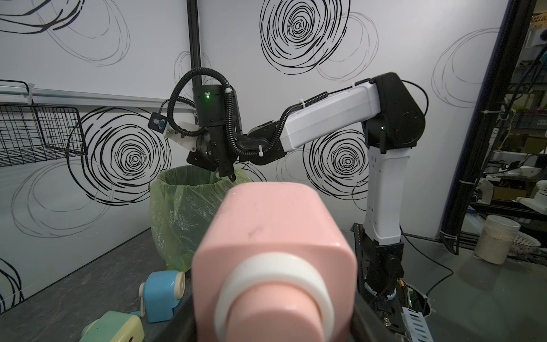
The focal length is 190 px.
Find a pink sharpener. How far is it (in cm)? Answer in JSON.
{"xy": [275, 251], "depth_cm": 6.5}
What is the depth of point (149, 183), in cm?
72.5
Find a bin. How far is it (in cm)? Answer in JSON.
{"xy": [178, 213], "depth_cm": 38.6}
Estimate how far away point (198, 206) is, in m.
0.396
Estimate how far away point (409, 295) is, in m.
0.465
